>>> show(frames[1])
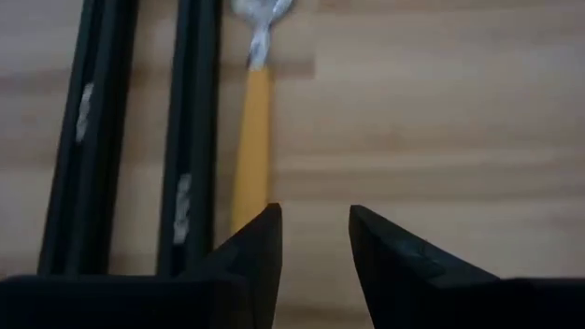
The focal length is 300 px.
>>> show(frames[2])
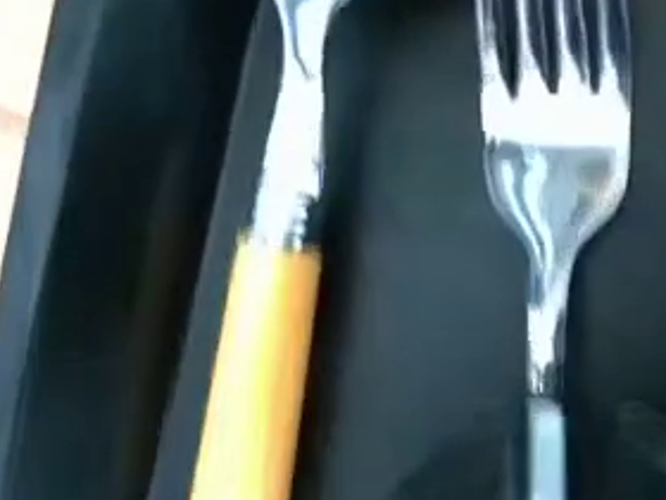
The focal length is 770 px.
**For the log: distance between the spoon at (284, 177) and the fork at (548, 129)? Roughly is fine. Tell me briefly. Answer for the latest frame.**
roughly 4 centimeters

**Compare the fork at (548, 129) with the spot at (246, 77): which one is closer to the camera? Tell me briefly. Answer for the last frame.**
The fork at (548, 129) sits closer.

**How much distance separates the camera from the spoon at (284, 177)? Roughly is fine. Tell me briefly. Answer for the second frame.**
13 centimeters from the camera.

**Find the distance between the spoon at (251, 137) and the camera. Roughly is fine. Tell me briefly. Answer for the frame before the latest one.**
Close to 16 centimeters.

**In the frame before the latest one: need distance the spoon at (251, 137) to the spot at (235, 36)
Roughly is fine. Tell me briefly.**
About 7 centimeters, straight-line.

